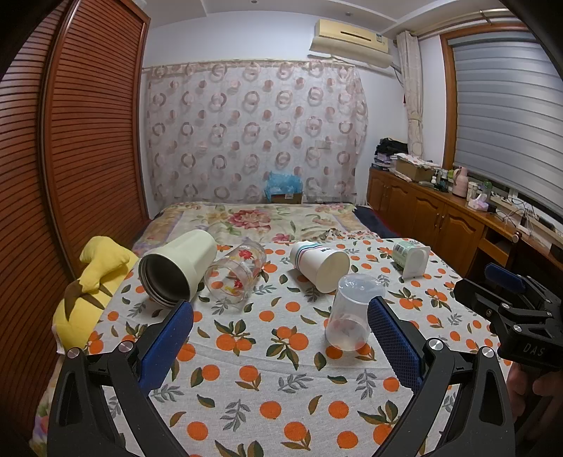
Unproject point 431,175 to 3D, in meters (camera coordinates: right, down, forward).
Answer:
(1.346, -0.566, 1.538)

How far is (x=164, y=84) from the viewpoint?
60.46 inches

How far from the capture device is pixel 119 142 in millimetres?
813

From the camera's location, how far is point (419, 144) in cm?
173.7

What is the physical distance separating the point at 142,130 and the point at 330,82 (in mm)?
1999

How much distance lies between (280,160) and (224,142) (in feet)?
1.959

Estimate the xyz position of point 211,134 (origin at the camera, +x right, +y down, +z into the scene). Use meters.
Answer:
(-0.685, -1.033, 1.882)

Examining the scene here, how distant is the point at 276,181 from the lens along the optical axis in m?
2.143

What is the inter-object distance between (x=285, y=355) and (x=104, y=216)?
3.316ft

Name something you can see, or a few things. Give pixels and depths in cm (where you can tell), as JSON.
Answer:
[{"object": "clear plastic cup", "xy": [353, 310]}, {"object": "orange-print tablecloth", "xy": [246, 379], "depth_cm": 19.5}, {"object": "green-labelled white cup", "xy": [411, 256], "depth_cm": 35.0}, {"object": "yellow plush toy", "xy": [92, 291]}, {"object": "white paper cup", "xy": [320, 265], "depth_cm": 30.2}, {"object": "wooden wardrobe", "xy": [70, 148]}]

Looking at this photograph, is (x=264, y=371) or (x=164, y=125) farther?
(x=164, y=125)

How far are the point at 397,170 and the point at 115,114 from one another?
2.235 m

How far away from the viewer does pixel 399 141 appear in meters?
2.014

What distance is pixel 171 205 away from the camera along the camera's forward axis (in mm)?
1375

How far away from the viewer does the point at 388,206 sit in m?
1.952

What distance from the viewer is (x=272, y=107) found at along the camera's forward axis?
185.1 cm

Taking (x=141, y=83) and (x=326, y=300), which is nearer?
(x=326, y=300)

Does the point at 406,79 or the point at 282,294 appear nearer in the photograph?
the point at 282,294
